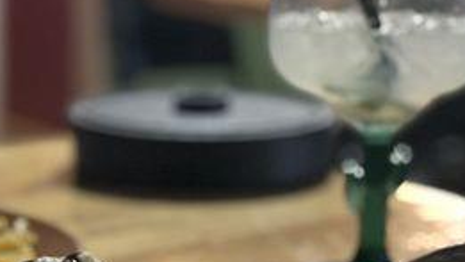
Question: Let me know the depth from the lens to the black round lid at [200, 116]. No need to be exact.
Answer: 55 in

